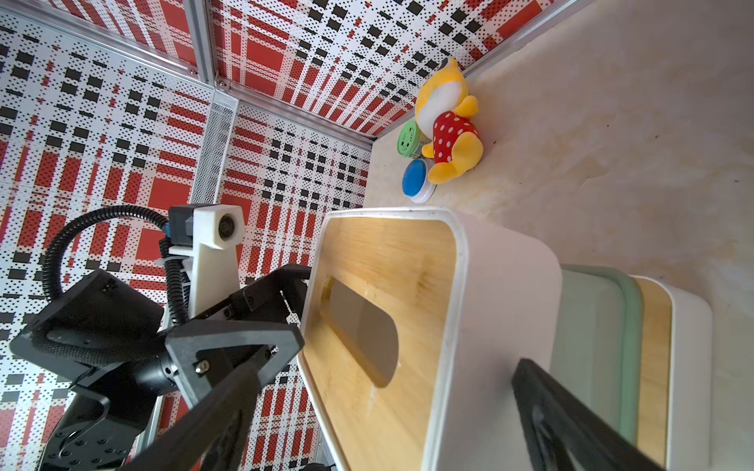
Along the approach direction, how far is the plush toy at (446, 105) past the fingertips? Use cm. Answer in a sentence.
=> Along the tool axis, the plush toy at (446, 105) sits beyond the tool tip by 40.7 cm.
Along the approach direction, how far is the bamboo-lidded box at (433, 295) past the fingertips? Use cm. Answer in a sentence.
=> Along the tool axis, the bamboo-lidded box at (433, 295) sits beyond the tool tip by 1.5 cm.
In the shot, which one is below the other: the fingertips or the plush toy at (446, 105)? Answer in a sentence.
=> The fingertips appear below the plush toy at (446, 105) in the shot.
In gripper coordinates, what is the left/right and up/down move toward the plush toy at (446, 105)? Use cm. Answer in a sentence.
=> The sideways and vertical offset from the gripper's axis to the plush toy at (446, 105) is 10.4 cm right and 6.8 cm up.
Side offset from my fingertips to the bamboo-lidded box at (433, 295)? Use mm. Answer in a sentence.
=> The lateral offset of the bamboo-lidded box at (433, 295) from the gripper fingertips is 19 mm right.
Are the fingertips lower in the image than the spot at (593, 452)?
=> No.
